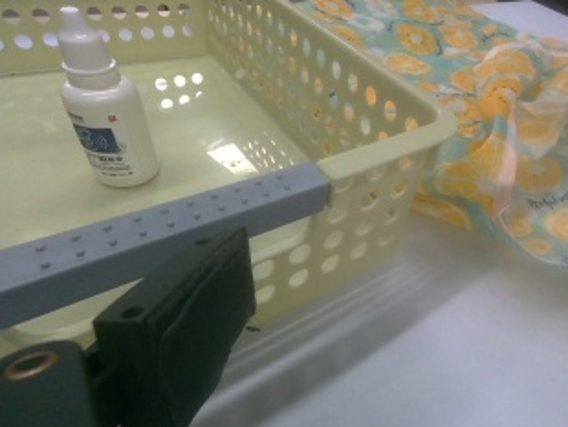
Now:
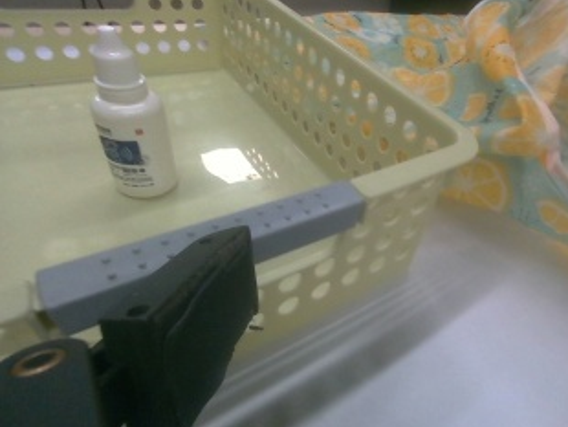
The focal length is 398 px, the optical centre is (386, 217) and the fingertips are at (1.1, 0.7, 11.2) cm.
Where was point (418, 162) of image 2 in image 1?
[393, 141]
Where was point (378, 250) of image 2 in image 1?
[358, 235]
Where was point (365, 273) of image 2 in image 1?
[346, 260]
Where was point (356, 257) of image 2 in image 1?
[334, 243]
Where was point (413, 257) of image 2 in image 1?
[398, 243]
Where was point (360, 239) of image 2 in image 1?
[335, 224]
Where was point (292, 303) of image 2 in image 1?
[268, 291]
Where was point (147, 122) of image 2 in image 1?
[120, 109]
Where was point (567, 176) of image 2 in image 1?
[564, 156]
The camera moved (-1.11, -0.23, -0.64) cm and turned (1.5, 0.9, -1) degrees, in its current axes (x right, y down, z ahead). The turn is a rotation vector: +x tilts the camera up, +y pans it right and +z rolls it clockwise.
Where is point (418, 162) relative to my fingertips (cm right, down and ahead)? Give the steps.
Same point in image 1: (393, 141)
Lens distortion: small
With the camera's turn undone = (393, 141) rotated by (-1.5, -0.9, 1) degrees = (388, 152)
Shift in x = 388 - 418 = -30 px
Pixels from centre = 388 - 386 = 2 px
Depth = (focal length * move right - pixels from centre * move ahead) / shift = (398 * (-1.11) - 2 * (-0.64)) / (-30) = (-441.78 - (-1.28)) / (-30) = -440.5 / (-30) = 14.7 cm
Right of the camera = (x - centre x) * depth / focal length = (418 - 386) * 14.7 / 398 = 1.2 cm
Down from the camera = (y - centre y) * depth / focal length = (162 - 217) * 14.7 / 398 = -2.0 cm
From the fingertips = (right, down, depth) - fingertips = (1.2, -2.0, 14.7) - (1.1, 0.7, 11.2) = (0.1, -2.7, 3.5) cm
Between the fingers? no
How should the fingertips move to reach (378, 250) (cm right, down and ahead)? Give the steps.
Same point in image 1: (358, 235)
Lens distortion: small
With the camera's turn undone = (358, 235) rotated by (-1.5, -0.9, 1) degrees = (351, 245)
Shift in x = 351 - 378 = -27 px
Pixels from centre = 351 - 386 = -35 px
Depth = (focal length * move right - pixels from centre * move ahead) / shift = (398 * (-1.11) - (-35) * (-0.64)) / (-27) = (-441.78 - 22.4) / (-27) = -464.18 / (-27) = 17.2 cm
Right of the camera = (x - centre x) * depth / focal length = (378 - 386) * 17.2 / 398 = -0.3 cm
Down from the camera = (y - centre y) * depth / focal length = (250 - 217) * 17.2 / 398 = 1.4 cm
From the fingertips = (right, down, depth) - fingertips = (-0.3, 1.4, 17.2) - (1.1, 0.7, 11.2) = (-1.4, 0.7, 6.0) cm
Between the fingers? no
